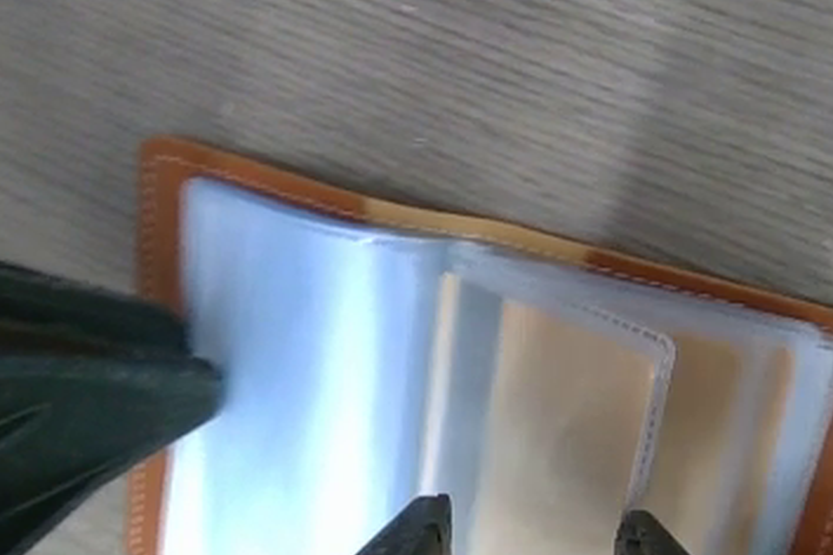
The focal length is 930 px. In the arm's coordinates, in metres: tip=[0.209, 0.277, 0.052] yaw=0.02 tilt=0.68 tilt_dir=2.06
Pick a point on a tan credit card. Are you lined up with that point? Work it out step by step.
Tan credit card: pixel (554, 464)
Spot straight below the gripper: (551, 502)
Gap right in the image ≈ 0.000 m
Gap up in the image ≈ 0.006 m
Image right, in the arm's axes = (cos(yaw), sin(yaw)) = (cos(0.02), sin(0.02)) = (1.000, 0.020)
Image up, in the arm's axes = (-sin(yaw), cos(yaw)) = (-0.020, 1.000)
Move = gap right × image right + gap up × image up = 0.000 × (1.000, 0.020) + 0.006 × (-0.020, 1.000) = (0.000, 0.006) m
Goal = tip + move = (0.209, 0.277) + (0.000, 0.006) = (0.209, 0.283) m
Length of the move = √(0.000² + 0.006²) = 0.006 m
Lined up (within 0.02 m)? 0.006 < 0.02, so yes
